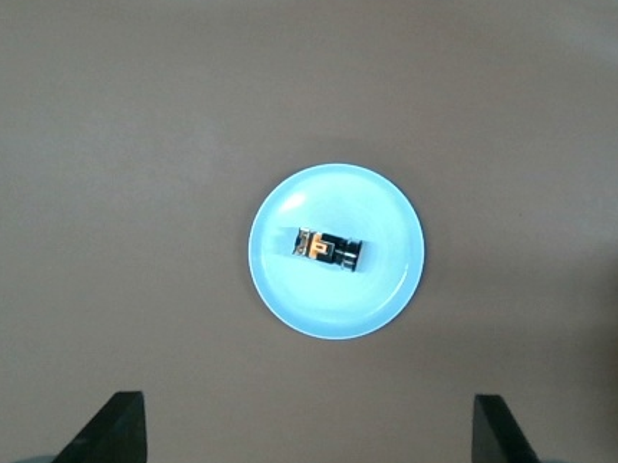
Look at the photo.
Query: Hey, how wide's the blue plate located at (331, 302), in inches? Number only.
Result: 7.3
